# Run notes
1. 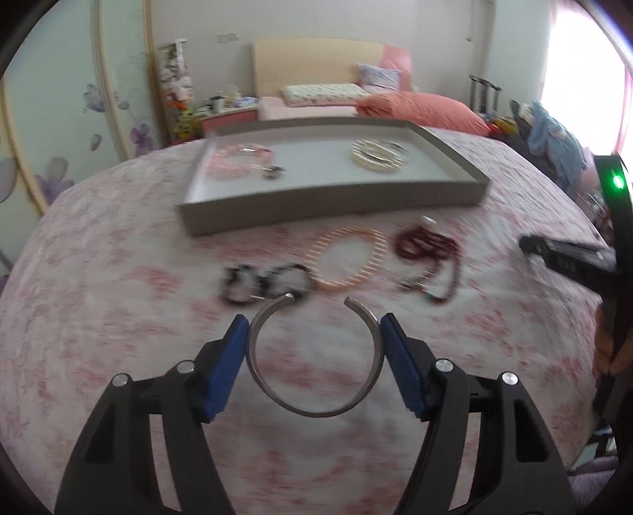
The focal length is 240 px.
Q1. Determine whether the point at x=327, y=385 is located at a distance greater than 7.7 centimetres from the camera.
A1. Yes.

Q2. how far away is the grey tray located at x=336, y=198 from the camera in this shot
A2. 19.9 centimetres, roughly.

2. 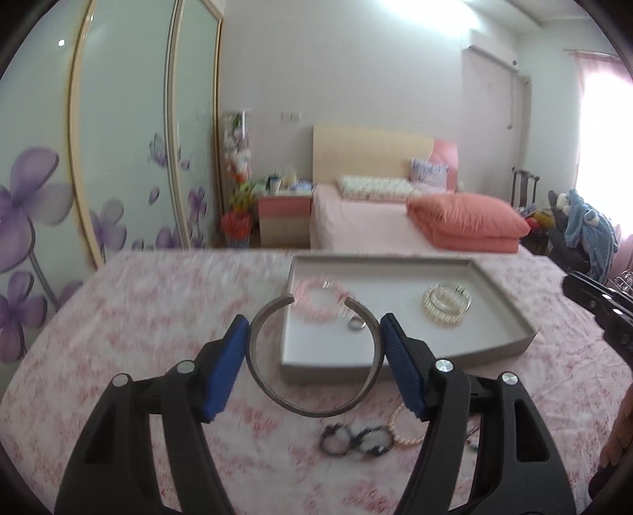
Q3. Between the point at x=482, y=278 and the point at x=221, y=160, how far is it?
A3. Around 227.6 centimetres.

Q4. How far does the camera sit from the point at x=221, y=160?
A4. Roughly 204.6 centimetres.

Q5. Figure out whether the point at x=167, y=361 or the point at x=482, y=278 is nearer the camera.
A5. Looks like the point at x=167, y=361.

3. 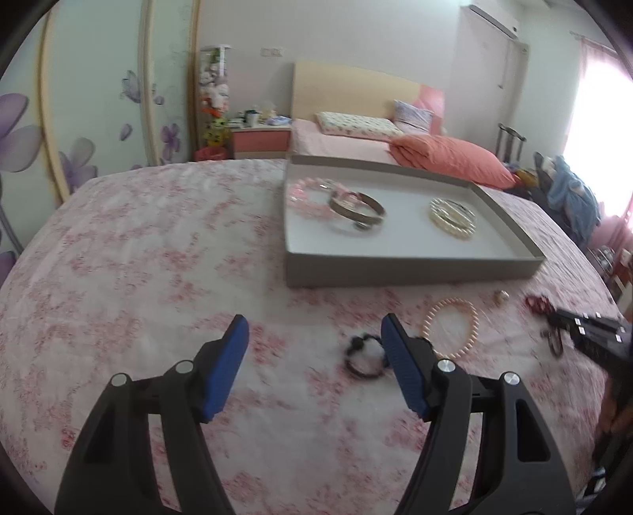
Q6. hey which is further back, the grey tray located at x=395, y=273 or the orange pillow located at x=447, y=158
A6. The farther one is the orange pillow.

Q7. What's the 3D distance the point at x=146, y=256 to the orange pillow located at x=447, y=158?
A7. Approximately 131.2 centimetres.

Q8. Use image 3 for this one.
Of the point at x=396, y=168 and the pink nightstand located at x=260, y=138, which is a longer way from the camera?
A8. Probably the pink nightstand located at x=260, y=138.

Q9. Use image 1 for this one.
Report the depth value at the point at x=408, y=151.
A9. About 32.1 centimetres.

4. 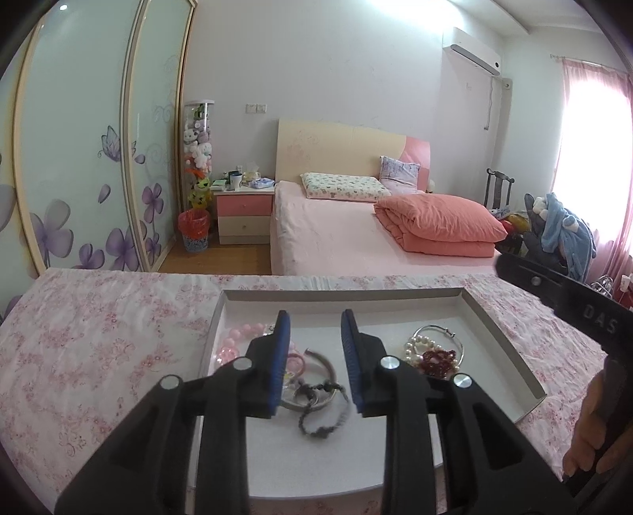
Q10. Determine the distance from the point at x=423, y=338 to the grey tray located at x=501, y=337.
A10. It comes to 11.0 centimetres.

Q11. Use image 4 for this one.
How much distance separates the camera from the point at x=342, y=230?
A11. 130.0 centimetres or so.

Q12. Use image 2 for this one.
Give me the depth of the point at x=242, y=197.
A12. The camera is 201.9 centimetres from the point at x=242, y=197.

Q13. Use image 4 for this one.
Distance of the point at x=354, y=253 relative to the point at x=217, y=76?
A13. They're about 186.6 centimetres apart.

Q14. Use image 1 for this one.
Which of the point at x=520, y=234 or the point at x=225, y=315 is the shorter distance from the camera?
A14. I'd say the point at x=225, y=315.

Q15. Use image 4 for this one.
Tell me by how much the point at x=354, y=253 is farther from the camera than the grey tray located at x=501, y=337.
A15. Looks like 87.0 centimetres.

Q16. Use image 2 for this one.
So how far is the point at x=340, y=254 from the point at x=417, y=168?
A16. I'd say 204.3 centimetres.

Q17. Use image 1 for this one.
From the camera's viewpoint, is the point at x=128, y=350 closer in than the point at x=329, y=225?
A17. Yes.

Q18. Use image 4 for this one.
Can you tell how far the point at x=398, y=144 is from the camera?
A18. Roughly 202.7 centimetres from the viewpoint.

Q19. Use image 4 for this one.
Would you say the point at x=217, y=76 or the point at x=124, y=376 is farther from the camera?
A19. The point at x=217, y=76 is more distant.

